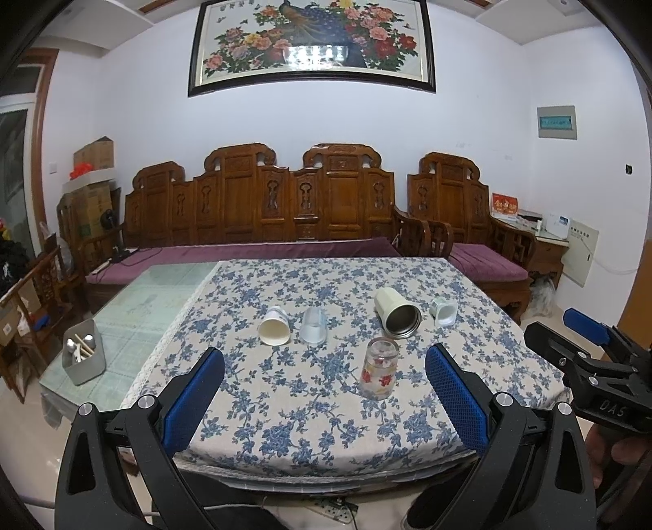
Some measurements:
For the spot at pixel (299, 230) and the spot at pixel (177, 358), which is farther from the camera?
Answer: Probably the spot at pixel (299, 230).
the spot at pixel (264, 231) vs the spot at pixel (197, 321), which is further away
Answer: It would be the spot at pixel (264, 231).
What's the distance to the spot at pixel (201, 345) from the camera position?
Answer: Roughly 525 mm from the viewpoint.
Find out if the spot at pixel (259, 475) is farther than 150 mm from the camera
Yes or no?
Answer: yes
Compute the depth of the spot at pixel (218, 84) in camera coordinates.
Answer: It's 1278 mm away.
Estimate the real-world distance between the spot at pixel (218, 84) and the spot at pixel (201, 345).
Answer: That's roughly 1783 mm.
